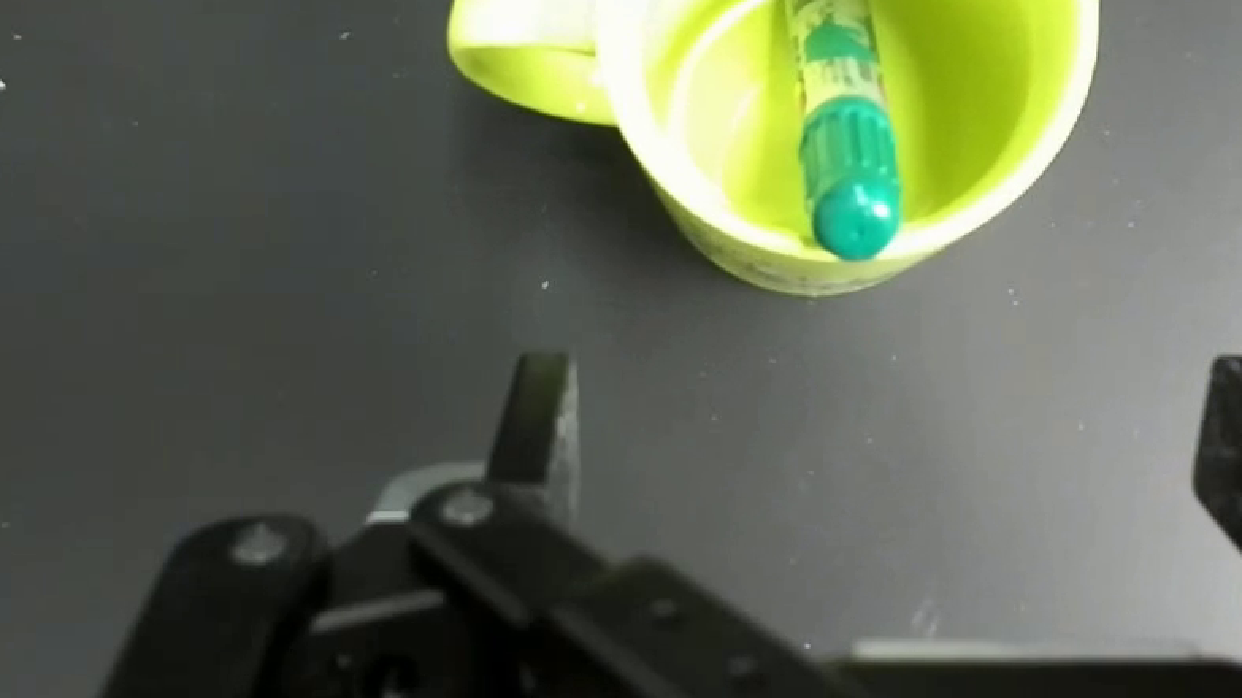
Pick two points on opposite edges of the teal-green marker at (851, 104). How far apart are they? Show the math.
Physical size ≈ 1.5 cm
Edge pixels: (803, 111), (886, 100)
Size in the image = √((886 − 803)² + (111 − 100)²) = 84 px
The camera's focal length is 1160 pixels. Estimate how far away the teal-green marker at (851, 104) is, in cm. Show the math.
Depth = focal length × physical size ÷ size in the image = 1160 × 1.5 ÷ 84 = 20.7 cm
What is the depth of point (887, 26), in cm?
28.2
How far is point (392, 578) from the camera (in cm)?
11.3
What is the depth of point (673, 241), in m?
0.30
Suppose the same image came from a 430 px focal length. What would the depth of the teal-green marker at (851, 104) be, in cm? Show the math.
Depth = focal length × physical size ÷ size in the image = 430 × 1.5 ÷ 84 = 7.7 cm
